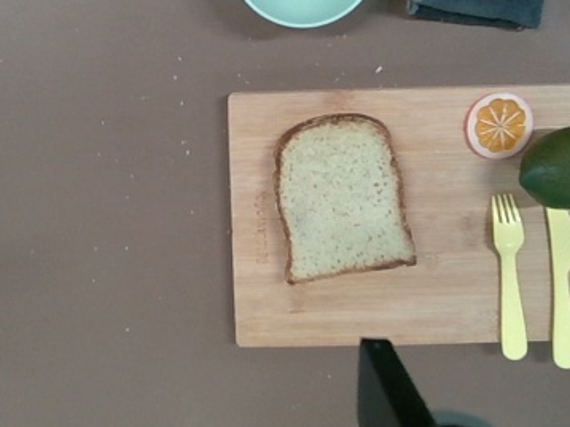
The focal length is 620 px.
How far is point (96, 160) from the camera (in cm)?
56.4
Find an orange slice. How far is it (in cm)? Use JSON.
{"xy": [500, 125], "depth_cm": 52.6}
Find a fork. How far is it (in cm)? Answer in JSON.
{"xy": [508, 230], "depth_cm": 53.5}
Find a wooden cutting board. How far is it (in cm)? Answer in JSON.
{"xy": [440, 300], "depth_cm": 56.1}
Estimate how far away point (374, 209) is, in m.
0.544
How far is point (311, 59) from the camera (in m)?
0.541
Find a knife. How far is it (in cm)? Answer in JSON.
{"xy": [561, 228], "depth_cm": 54.0}
